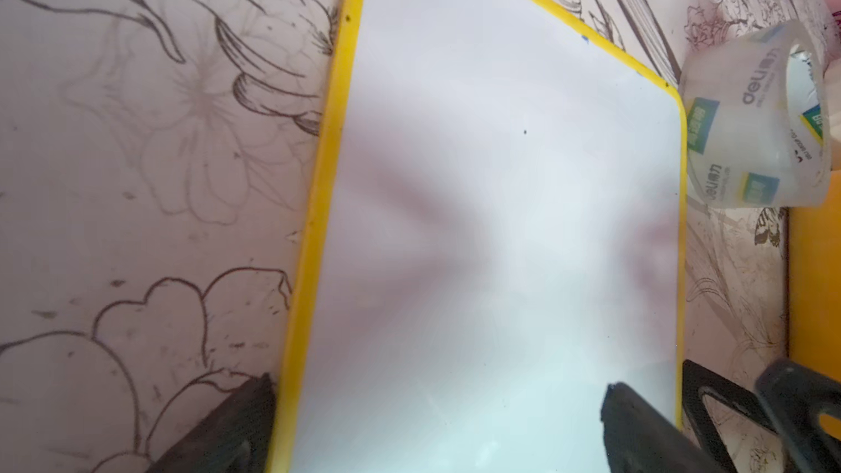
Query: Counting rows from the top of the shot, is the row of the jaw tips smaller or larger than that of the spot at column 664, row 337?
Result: larger
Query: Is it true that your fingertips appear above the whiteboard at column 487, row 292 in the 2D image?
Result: no
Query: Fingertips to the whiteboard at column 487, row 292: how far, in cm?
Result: 4.4
